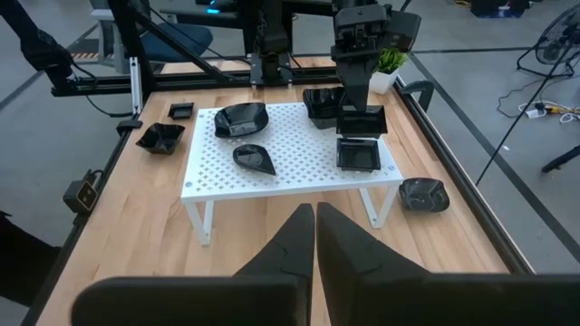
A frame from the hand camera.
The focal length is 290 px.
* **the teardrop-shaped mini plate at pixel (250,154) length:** 6 cm
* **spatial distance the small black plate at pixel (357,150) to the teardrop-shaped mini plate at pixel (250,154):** 16 cm
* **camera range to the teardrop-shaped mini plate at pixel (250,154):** 43 cm
